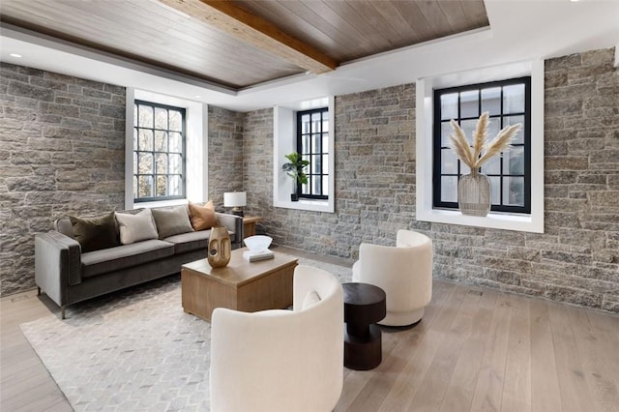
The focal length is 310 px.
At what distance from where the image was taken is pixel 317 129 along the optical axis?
5.66 m

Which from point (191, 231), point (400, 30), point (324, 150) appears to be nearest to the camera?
point (400, 30)

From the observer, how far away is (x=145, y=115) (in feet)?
16.3

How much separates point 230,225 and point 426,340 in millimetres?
3190

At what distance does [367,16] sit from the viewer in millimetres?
2668

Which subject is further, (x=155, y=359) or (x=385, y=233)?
(x=385, y=233)

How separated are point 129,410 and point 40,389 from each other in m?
0.69

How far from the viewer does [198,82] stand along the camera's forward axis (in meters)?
4.30

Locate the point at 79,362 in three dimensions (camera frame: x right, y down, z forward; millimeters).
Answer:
(-1623, 1104, 2221)

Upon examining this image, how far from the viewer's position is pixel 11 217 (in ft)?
11.3

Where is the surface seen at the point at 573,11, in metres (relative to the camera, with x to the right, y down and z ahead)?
(1.96, -1.45, 2.33)

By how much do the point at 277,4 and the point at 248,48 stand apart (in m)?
0.94

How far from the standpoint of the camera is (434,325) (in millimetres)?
2762

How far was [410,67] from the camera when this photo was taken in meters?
3.52

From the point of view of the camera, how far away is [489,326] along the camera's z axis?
2740 millimetres

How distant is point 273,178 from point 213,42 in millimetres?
2806

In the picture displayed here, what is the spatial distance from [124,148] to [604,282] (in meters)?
5.79

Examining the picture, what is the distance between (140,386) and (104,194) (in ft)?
10.0

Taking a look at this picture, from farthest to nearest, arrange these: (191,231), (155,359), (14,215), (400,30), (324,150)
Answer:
(324,150) → (191,231) → (14,215) → (400,30) → (155,359)

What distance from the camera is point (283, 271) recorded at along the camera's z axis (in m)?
3.08

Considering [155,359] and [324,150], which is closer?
[155,359]

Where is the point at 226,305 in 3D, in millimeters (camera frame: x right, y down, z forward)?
(-700, 839, 2660)

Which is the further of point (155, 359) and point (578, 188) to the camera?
point (578, 188)
